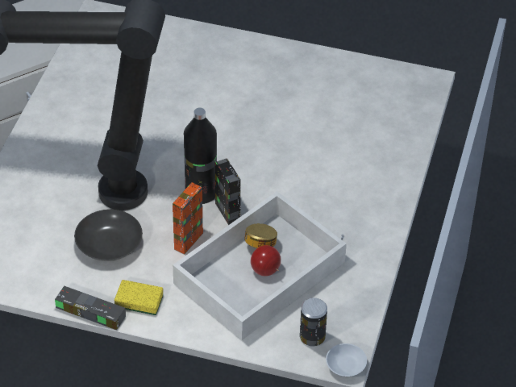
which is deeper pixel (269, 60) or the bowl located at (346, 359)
pixel (269, 60)
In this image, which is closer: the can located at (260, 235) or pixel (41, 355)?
the can located at (260, 235)
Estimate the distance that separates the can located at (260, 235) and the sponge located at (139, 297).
0.36 metres
